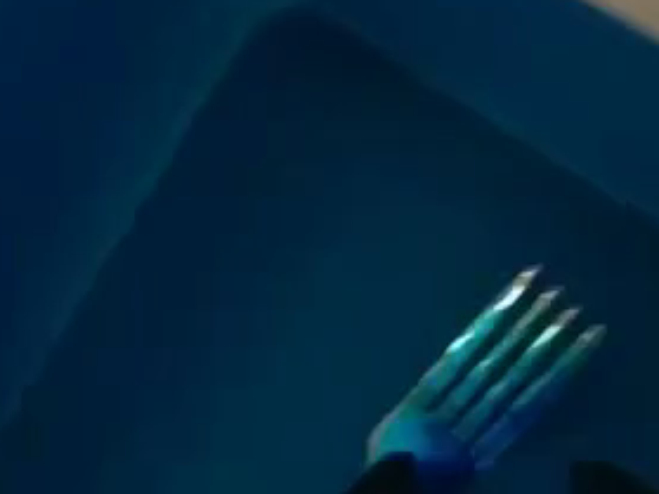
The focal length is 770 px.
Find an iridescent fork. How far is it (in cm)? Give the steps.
Location: (487, 391)
Endpoints: (442, 355), (525, 429)
Span in the image = sqrt((525 - 442)^2 + (429 - 355)^2) = 111 px
True span: about 2.6 cm
Distance = focal length * true span / span in the image = 770 * 2.6 / 111 = 18.0 cm
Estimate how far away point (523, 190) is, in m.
0.186
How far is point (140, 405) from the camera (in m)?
0.205
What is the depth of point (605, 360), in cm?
18.0
